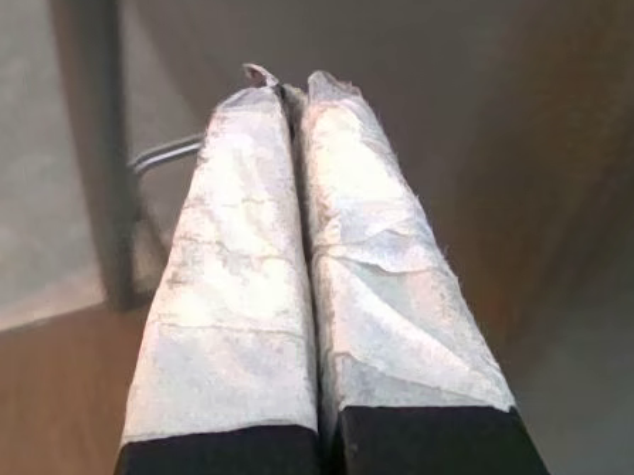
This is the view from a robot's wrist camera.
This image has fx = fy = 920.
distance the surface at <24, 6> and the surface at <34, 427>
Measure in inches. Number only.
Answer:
21.6
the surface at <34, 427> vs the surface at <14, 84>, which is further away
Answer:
surface at <14, 84>
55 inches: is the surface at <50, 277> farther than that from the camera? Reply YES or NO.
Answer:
NO
